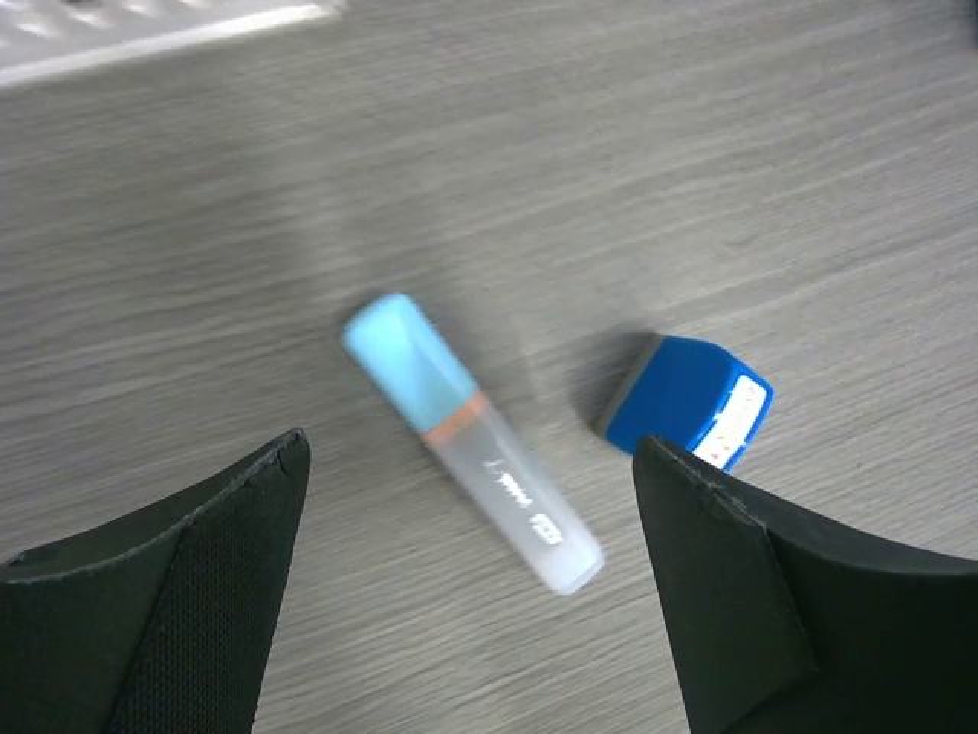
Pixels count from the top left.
[request] In this wrist-cam shot, is the small blue cube on the left or the right side of the fingers? Tell me briefly.
[reply] The small blue cube? right.
[request] I'd like the distance from the camera to the small blue cube. No need to be exact. Tell me briefly.
[reply] Depth: 18 cm.
